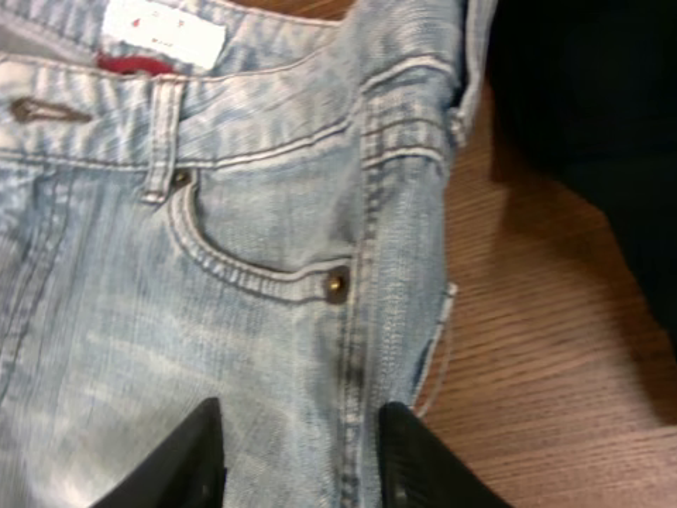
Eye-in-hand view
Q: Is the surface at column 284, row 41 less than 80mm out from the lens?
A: No.
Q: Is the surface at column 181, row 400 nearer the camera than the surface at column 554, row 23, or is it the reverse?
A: surface at column 554, row 23
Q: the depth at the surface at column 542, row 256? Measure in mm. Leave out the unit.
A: 185
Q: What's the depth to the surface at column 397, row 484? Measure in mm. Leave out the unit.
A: 79
